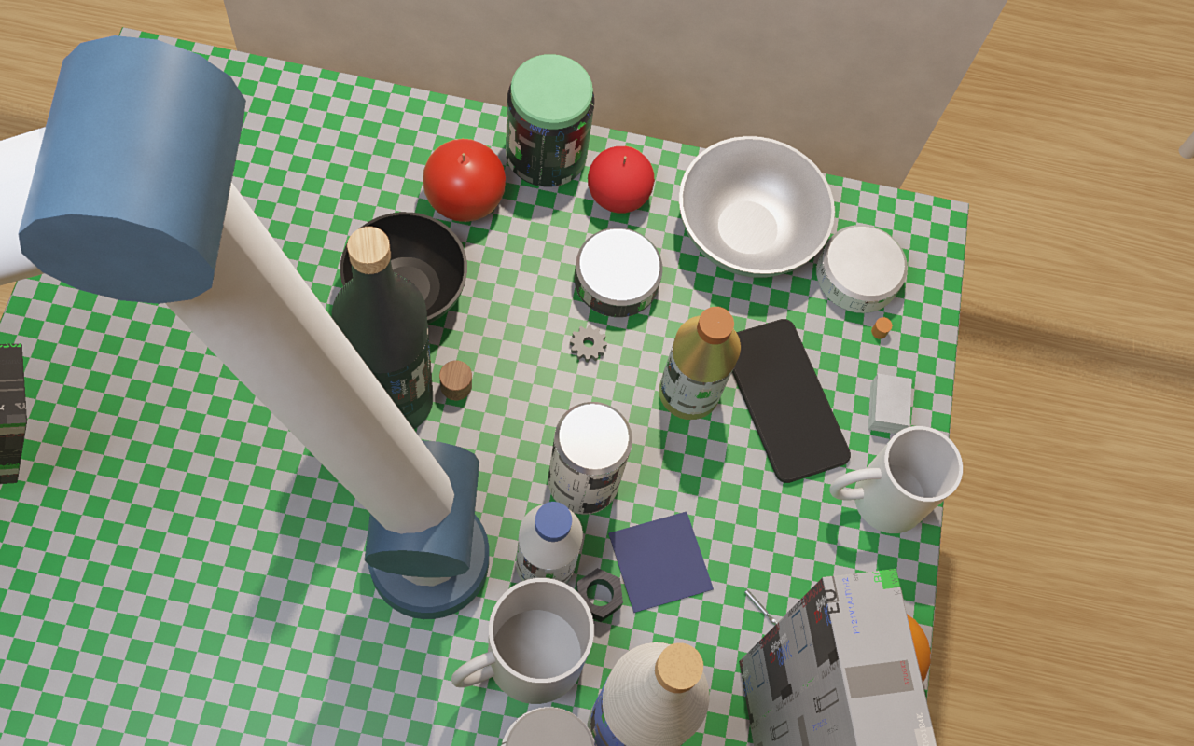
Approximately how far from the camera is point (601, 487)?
112.6 centimetres

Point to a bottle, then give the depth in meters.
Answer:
(387, 324), 1.024 meters

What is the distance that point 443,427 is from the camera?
1.222 metres

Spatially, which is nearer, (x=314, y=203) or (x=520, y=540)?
(x=520, y=540)

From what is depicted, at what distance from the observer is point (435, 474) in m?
0.947

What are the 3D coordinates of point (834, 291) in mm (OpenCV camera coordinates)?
(234, -80, 1287)

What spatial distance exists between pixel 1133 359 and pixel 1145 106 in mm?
497

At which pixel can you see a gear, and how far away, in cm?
[585, 350], 125.6 cm

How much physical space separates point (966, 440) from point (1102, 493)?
218 mm

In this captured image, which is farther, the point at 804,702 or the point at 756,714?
the point at 756,714

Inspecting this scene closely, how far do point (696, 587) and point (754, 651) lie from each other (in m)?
0.101

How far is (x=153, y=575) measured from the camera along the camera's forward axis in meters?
1.146

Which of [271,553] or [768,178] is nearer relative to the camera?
[271,553]

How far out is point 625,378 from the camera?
1.257 metres

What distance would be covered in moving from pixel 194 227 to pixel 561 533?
551 millimetres

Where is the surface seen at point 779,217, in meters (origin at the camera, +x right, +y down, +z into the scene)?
(0.186, -0.159, 1.336)

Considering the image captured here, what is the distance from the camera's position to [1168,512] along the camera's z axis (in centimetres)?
199.3

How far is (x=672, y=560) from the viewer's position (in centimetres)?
118.8

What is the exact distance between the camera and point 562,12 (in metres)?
1.585
